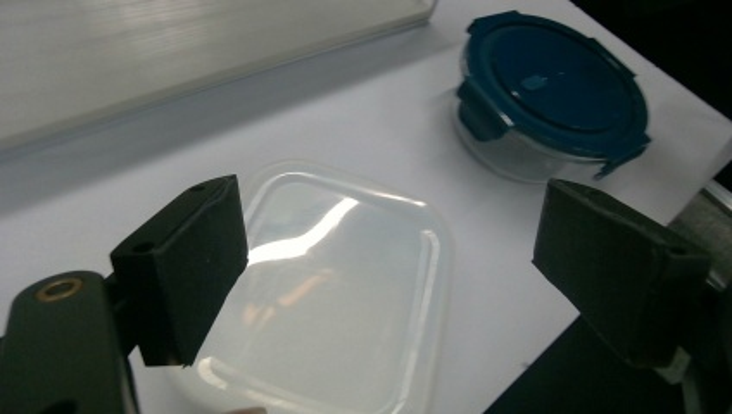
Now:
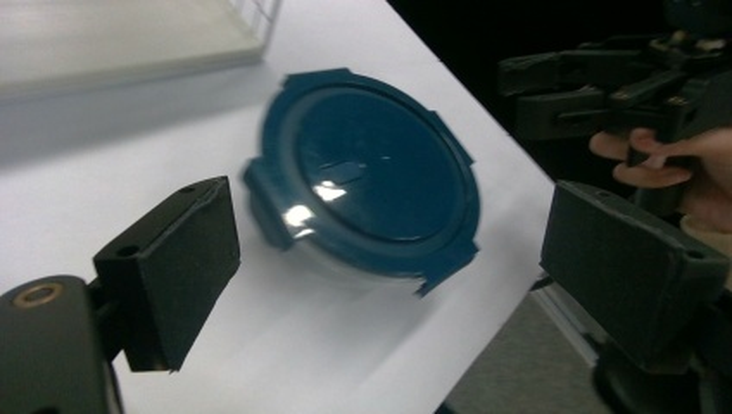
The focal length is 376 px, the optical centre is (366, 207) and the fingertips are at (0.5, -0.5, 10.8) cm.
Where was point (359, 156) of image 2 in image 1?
[541, 72]
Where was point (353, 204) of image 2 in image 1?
[543, 105]
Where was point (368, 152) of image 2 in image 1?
[547, 69]
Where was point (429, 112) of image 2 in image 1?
[588, 39]
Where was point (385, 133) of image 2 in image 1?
[556, 56]
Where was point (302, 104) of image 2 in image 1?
[490, 38]
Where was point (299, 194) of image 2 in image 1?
[503, 98]
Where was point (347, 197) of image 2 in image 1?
[538, 100]
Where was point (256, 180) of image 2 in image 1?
[472, 88]
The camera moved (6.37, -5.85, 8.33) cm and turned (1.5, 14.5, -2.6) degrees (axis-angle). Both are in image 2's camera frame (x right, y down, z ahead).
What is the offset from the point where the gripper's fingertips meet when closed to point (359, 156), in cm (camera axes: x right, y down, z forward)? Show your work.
Match in image 1: (541, 72)
Lens distortion: small
Without the rotation = (541, 72) rotated by (-1.5, -14.5, 2.6) degrees = (440, 99)
Parallax in x = 440 - 359 = 81 px
Pixels from centre = 440 - 366 = 74 px
Depth = (focal length * move right - pixels from centre * move ahead) / parallax = (376 * 6.37 - 74 * 8.33) / 81 = (2395.12 - 616.42) / 81 = 1778.7 / 81 = 22.0 cm
Right of the camera = (x - centre x) * depth / focal length = (359 - 366) * 22.0 / 376 = -0.4 cm
Down from the camera = (y - centre y) * depth / focal length = (156 - 207) * 22.0 / 376 = -3.0 cm
From the fingertips = (right, down, depth) - fingertips = (-0.4, -3.0, 22.0) - (0.5, -0.5, 10.8) = (-0.9, -2.5, 11.2) cm
Would the fingertips close on that exact spot? no
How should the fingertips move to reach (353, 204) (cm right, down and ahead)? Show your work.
Match in image 1: (543, 105)
Lens distortion: small
Without the rotation = (543, 105) rotated by (-1.5, -14.5, 2.6) degrees = (440, 129)
Parallax in x = 440 - 353 = 87 px
Pixels from centre = 440 - 366 = 74 px
Depth = (focal length * move right - pixels from centre * move ahead) / parallax = (376 * 6.37 - 74 * 8.33) / 87 = (2395.12 - 616.42) / 87 = 1778.7 / 87 = 20.4 cm
Right of the camera = (x - centre x) * depth / focal length = (353 - 366) * 20.4 / 376 = -0.7 cm
Down from the camera = (y - centre y) * depth / focal length = (204 - 207) * 20.4 / 376 = -0.2 cm
From the fingertips = (right, down, depth) - fingertips = (-0.7, -0.2, 20.4) - (0.5, -0.5, 10.8) = (-1.2, 0.3, 9.6) cm
Would the fingertips close on that exact spot? no
